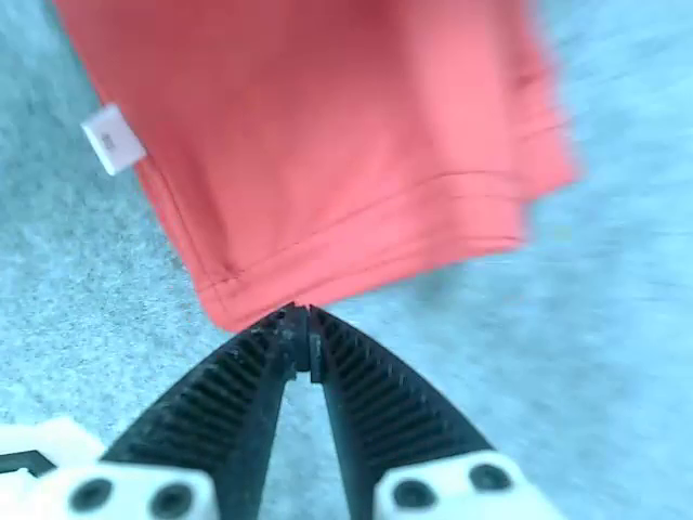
<question>Distance, pixel [544, 254] to the small white tag @ [110, 140]?
(1) 5.3 centimeters (2) 2.9 centimeters (3) 9.6 centimeters (4) 17.5 centimeters</question>
<answer>(4) 17.5 centimeters</answer>
<question>How far away does the red shirt @ [326, 142] sit from the point where this was shot?
(1) 18.4 centimeters (2) 11.1 centimeters (3) 50.0 centimeters (4) 30.3 centimeters</question>
<answer>(1) 18.4 centimeters</answer>
<question>Please give distance of pixel [515, 394] from the red shirt @ [326, 142].
(1) 31.0 centimeters (2) 14.4 centimeters</question>
<answer>(2) 14.4 centimeters</answer>
